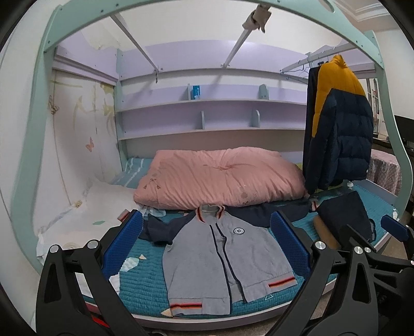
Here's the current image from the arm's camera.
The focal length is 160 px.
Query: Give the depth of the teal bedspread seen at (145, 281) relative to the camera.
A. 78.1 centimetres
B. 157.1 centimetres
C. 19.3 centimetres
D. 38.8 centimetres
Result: D.
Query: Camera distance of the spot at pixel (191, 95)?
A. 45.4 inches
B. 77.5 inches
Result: A.
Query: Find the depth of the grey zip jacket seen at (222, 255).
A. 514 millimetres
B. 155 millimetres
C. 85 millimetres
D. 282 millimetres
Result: A.
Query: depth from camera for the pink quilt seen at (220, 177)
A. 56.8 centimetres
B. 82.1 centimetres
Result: B.
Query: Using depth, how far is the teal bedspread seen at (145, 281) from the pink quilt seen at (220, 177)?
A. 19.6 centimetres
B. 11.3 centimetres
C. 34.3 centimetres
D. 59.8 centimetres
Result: D.
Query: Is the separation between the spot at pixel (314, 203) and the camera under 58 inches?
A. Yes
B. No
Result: A.
